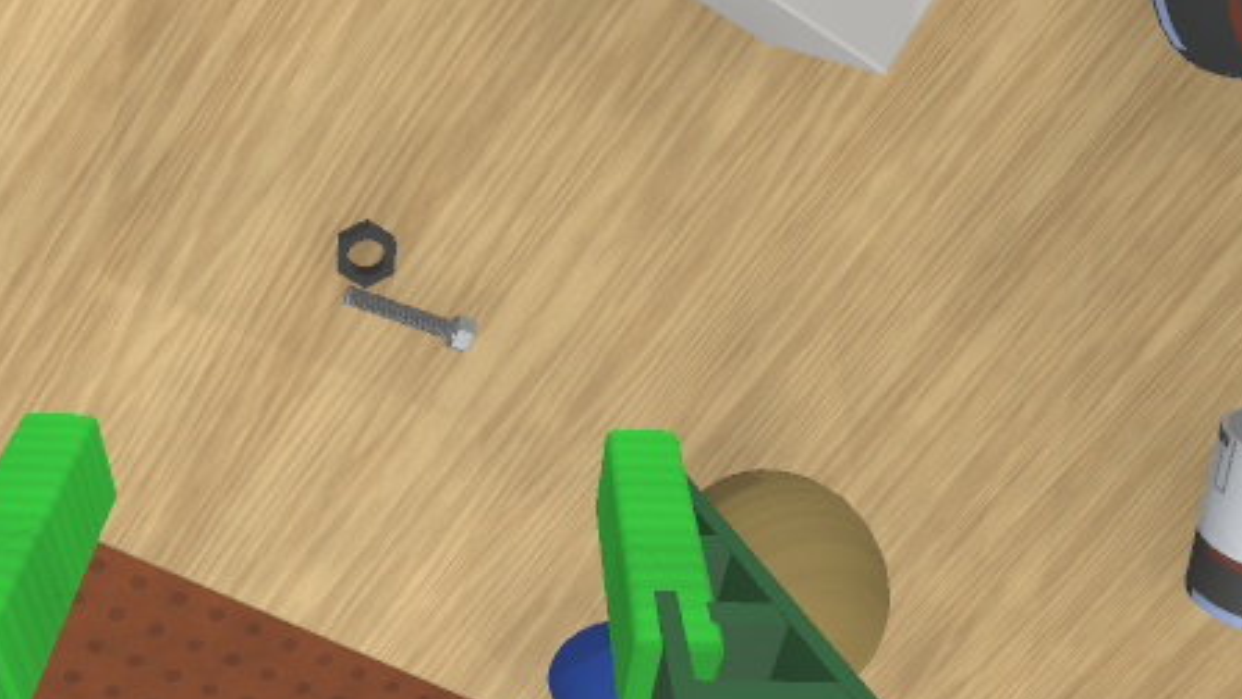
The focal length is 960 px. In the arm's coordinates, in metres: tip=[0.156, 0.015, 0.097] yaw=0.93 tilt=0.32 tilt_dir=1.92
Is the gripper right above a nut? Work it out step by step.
Nut: pixel (372, 270)
Spot straight below the gripper: (321, 147)
Error right in the picture ≈ 0.012 m
Error up in the picture ≈ -0.029 m
Picture right, in the arm's axes = (cos(yaw), sin(yaw)) = (cos(0.93), sin(0.93)) = (0.598, 0.802)
Picture up, in the arm's axes = (-sin(yaw), cos(yaw)) = (-0.802, 0.598)
Move = error right × picture right + error up × picture up = 0.012 × (0.598, 0.802) + (-0.029) × (-0.802, 0.598) = (0.030, -0.008) m
Target = tip + move = (0.156, 0.015) + (0.030, -0.008) = (0.186, 0.007) m
Distance to move = √(0.030² + (-0.008)²) = 0.031 m
Lined up (within 0.02 m)? 0.031 ≥ 0.02, so no
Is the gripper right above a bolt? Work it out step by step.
Bolt: pixel (414, 317)
Spot straight below the gripper: (321, 147)
Error right in the picture ≈ 0.021 m
Error up in the picture ≈ -0.039 m
Picture right, in the arm's axes = (cos(yaw), sin(yaw)) = (cos(0.93), sin(0.93)) = (0.598, 0.802)
Picture up, in the arm's axes = (-sin(yaw), cos(yaw)) = (-0.802, 0.598)
Move = error right × picture right + error up × picture up = 0.021 × (0.598, 0.802) + (-0.039) × (-0.802, 0.598) = (0.044, -0.006) m
Target = tip + move = (0.156, 0.015) + (0.044, -0.006) = (0.200, 0.009) m
Distance to move = √(0.044² + (-0.006)²) = 0.044 m
Lined up (within 0.02 m)? 0.044 ≥ 0.02, so no
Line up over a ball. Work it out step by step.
Ball: pixel (813, 553)
Spot straight below the gripper: (321, 147)
Error right in the picture ≈ 0.110 m
Error up in the picture ≈ -0.085 m
Picture right, in the arm's axes = (cos(yaw), sin(yaw)) = (cos(0.93), sin(0.93)) = (0.598, 0.802)
Picture up, in the arm's axes = (-sin(yaw), cos(yaw)) = (-0.802, 0.598)
Move = error right × picture right + error up × picture up = 0.110 × (0.598, 0.802) + (-0.085) × (-0.802, 0.598) = (0.134, 0.037) m
Target = tip + move = (0.156, 0.015) + (0.134, 0.037) = (0.290, 0.052) m
Distance to move = √(0.134² + 0.037²) = 0.139 m
Lined up already (within 0.02 m)? 0.139 ≥ 0.02, so no
